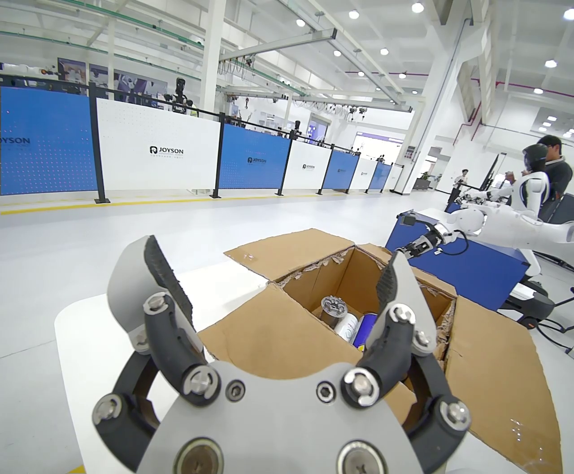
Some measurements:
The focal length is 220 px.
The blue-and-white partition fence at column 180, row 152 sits 266.0 centimeters from the camera.
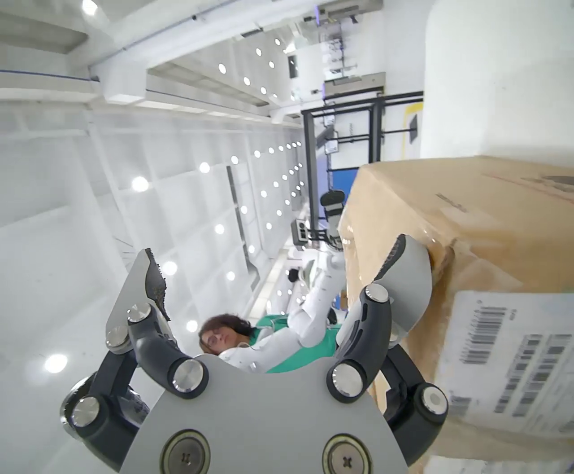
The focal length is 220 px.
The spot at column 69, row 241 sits 244.2 centimeters from the camera.
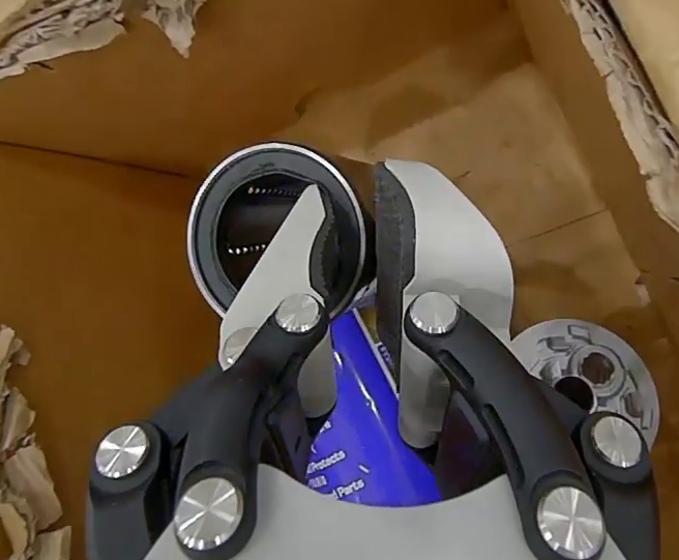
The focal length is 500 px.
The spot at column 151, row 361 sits 25.9 centimeters from the camera.
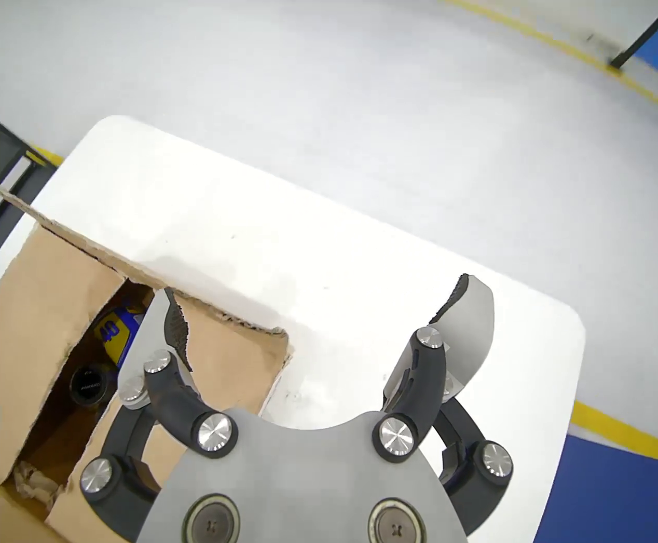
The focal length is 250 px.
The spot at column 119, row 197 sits 41.4 centimeters from the camera.
